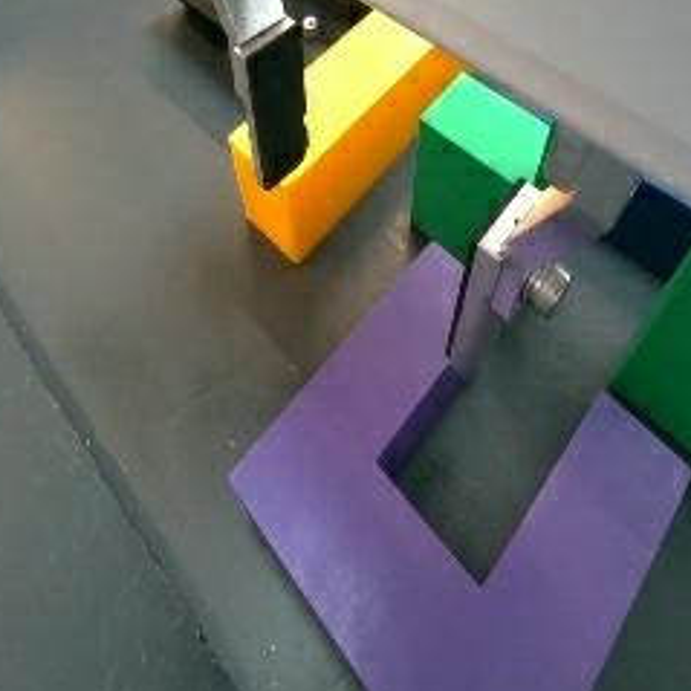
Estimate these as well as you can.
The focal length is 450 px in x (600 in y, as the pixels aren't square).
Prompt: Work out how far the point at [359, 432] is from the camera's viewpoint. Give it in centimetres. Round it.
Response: The camera is separated from the point at [359, 432] by 14 cm.

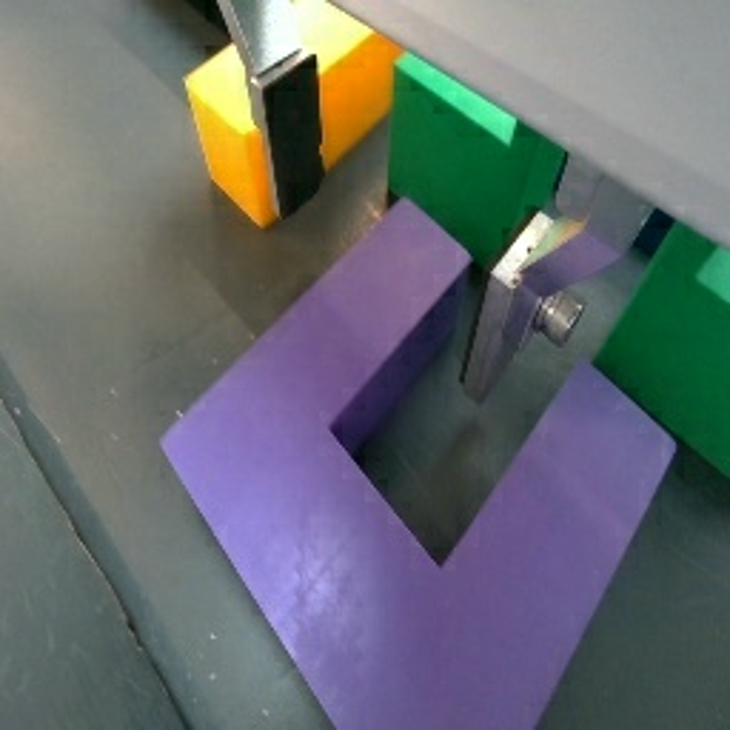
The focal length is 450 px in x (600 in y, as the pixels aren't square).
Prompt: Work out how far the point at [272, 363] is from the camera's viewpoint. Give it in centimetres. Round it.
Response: The camera is separated from the point at [272, 363] by 13 cm.

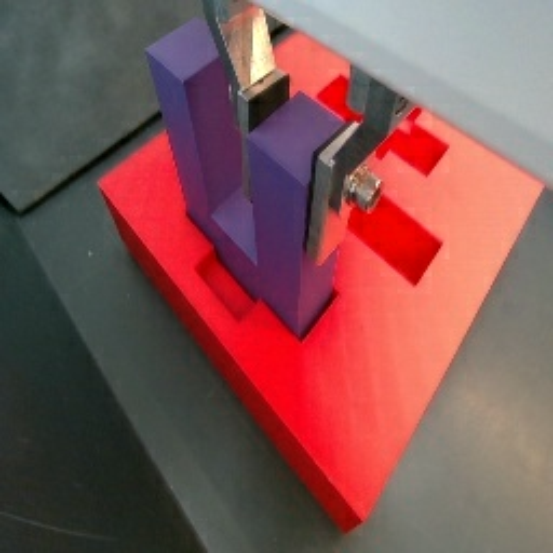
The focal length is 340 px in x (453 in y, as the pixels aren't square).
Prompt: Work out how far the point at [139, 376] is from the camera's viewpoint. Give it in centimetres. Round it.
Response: The camera is separated from the point at [139, 376] by 23 cm.

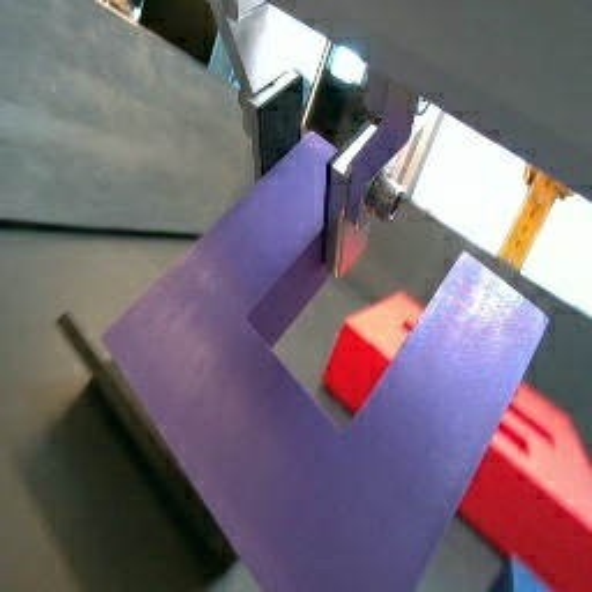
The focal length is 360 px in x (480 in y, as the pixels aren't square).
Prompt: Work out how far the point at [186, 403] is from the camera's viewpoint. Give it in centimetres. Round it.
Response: The camera is separated from the point at [186, 403] by 15 cm.

